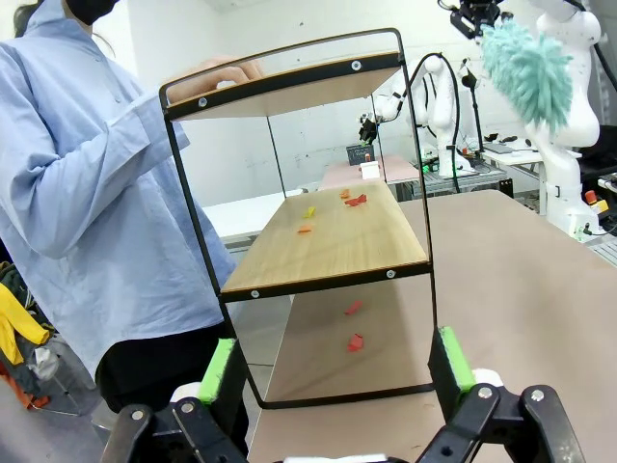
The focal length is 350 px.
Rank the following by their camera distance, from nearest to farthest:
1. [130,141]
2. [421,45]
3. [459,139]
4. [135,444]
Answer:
[135,444] → [130,141] → [459,139] → [421,45]

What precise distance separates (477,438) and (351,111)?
137.07 inches

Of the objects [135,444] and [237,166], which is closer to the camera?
[135,444]

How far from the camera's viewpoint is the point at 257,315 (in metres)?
2.217

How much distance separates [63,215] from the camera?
12.40 inches

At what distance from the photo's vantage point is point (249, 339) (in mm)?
1990

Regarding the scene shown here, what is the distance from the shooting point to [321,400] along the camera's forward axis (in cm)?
37.0

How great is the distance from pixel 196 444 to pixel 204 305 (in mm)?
463

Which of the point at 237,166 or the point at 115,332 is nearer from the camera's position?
the point at 115,332

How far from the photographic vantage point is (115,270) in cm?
41.7

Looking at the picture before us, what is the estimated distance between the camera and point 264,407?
1.248 ft

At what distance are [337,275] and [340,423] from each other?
0.164 m

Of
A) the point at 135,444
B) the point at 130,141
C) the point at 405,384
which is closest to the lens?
the point at 135,444

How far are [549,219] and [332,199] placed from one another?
28.72 inches

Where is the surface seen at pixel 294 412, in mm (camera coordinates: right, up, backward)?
(-24, -187, -369)

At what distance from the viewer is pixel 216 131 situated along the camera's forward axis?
270.9cm

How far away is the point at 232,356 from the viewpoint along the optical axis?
0.125 m

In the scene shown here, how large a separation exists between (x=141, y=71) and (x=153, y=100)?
1.759m

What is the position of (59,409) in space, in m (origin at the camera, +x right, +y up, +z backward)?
(-1.479, -0.924, -1.468)

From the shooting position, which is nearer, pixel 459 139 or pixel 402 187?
pixel 402 187

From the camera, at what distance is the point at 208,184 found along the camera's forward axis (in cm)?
247.7

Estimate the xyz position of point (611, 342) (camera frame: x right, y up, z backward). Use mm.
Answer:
(377, -119, -317)

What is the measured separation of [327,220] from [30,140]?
1.322ft
